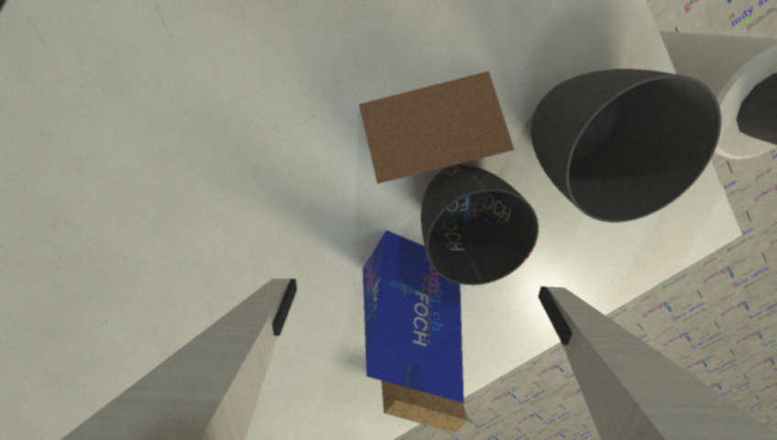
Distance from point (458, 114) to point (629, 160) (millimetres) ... 140
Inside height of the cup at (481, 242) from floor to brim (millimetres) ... 70
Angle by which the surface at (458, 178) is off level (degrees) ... 84
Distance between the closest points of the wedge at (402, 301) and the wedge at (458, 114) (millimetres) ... 67
